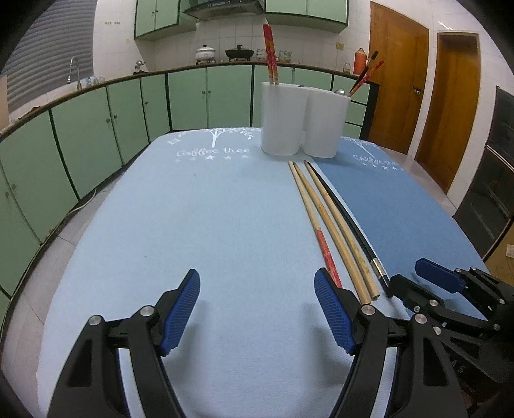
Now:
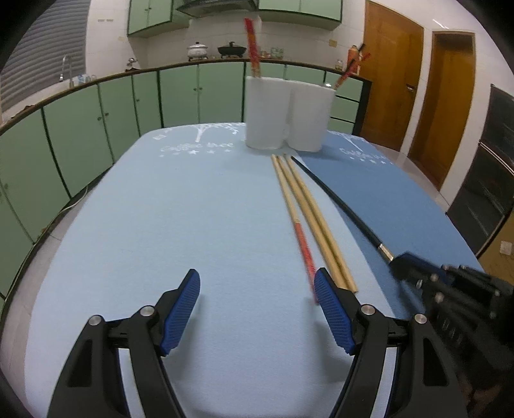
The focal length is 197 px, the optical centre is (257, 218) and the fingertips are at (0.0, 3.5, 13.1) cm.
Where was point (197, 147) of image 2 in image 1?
[214, 152]
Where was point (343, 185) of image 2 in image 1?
[357, 192]
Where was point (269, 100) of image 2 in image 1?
[286, 107]
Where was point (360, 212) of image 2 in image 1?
[371, 219]
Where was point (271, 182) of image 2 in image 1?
[288, 189]
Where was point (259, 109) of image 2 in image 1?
[276, 115]
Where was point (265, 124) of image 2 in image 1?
[281, 131]
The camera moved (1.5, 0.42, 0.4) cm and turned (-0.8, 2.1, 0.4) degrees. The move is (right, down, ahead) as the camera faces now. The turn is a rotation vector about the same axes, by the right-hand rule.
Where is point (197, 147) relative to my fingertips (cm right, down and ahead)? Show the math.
In image 1: (214, 152)
Lens distortion: small
Corrected for the turn = (214, 152) rotated by (0.8, -2.1, -0.4) degrees = (206, 149)
Disparity in x = 206 − 197 = 9 px, too small to triangulate
Estimated depth ≈ 31.8 cm
Right of the camera ≈ -10.4 cm
Down from the camera ≈ -12.5 cm
From the fingertips = (right, down, depth) − fingertips = (-10.4, -12.5, 31.8) − (0.0, 3.5, 13.1) = (-10.4, -16.0, 18.7) cm
Between the fingers? no
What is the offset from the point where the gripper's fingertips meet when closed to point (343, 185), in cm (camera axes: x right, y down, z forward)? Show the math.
In image 1: (357, 192)
Lens distortion: too large to triangulate
Estimated depth ≈ 25.6 cm
Right of the camera ≈ 12.1 cm
Down from the camera ≈ -4.6 cm
From the fingertips = (right, down, depth) − fingertips = (12.1, -4.6, 25.6) − (0.0, 3.5, 13.1) = (12.1, -8.1, 12.5) cm
Between the fingers? no
